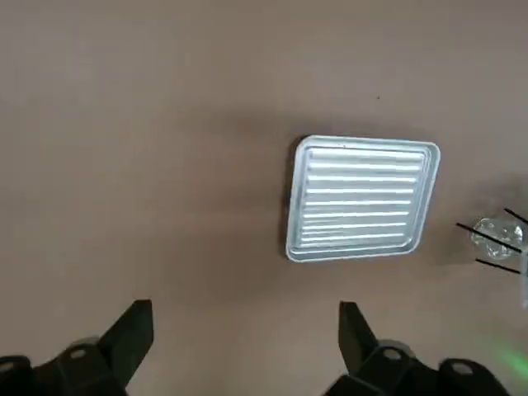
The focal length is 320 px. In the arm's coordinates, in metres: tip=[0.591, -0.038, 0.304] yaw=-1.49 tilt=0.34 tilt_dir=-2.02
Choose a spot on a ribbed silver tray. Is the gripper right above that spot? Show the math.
Ribbed silver tray: pixel (361, 191)
Spot straight below the gripper: (198, 178)
Gap right in the picture ≈ 0.256 m
Gap up in the picture ≈ -0.040 m
Picture right, in the arm's axes = (cos(yaw), sin(yaw)) = (cos(-1.49), sin(-1.49)) = (0.081, -0.997)
Picture up, in the arm's axes = (-sin(yaw), cos(yaw)) = (0.997, 0.081)
Move = gap right × picture right + gap up × picture up = 0.256 × (0.081, -0.997) + (-0.040) × (0.997, 0.081) = (-0.019, -0.258) m
Goal = tip + move = (0.591, -0.038) + (-0.019, -0.258) = (0.572, -0.296) m
Length of the move = √((-0.019)² + (-0.258)²) = 0.259 m
Lined up (within 0.02 m)? 0.259 ≥ 0.02, so no
